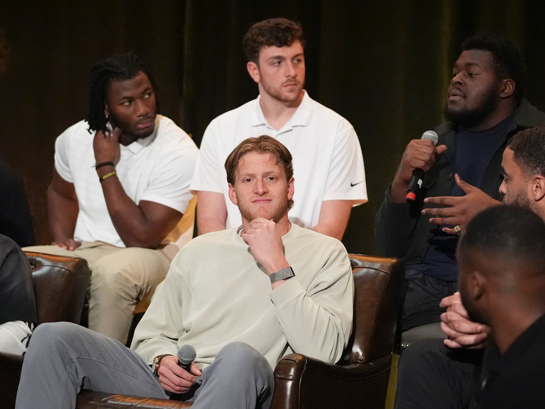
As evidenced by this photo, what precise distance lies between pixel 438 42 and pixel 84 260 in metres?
2.50

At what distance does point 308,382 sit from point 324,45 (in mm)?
4027

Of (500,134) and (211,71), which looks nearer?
(500,134)

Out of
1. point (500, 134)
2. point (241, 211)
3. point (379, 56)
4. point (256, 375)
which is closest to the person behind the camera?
point (256, 375)

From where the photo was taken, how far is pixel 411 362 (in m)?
4.30

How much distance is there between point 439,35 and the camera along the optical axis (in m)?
7.66

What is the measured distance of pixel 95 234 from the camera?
745 centimetres

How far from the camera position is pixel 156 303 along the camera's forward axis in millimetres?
5185

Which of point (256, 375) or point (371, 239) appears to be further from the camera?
point (371, 239)

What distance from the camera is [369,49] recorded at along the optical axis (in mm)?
8014

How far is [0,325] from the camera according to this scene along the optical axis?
543cm

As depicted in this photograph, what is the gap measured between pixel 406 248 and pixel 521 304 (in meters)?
3.13

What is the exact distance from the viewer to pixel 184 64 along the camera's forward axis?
9041mm

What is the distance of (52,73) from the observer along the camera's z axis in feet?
32.1

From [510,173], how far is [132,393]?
1413 mm

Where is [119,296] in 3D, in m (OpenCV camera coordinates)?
(-0.67, 0.40, 6.53)

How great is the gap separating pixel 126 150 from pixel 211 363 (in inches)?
124

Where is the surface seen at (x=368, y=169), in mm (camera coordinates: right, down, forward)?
(529, -194, 8155)

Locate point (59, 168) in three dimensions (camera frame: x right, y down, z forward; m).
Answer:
(-1.14, -0.19, 7.91)

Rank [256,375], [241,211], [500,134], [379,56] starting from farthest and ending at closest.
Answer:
[379,56] → [500,134] → [241,211] → [256,375]

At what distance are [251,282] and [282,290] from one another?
0.41 metres

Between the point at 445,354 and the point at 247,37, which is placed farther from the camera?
the point at 247,37

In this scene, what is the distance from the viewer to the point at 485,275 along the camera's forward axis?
3.24 meters
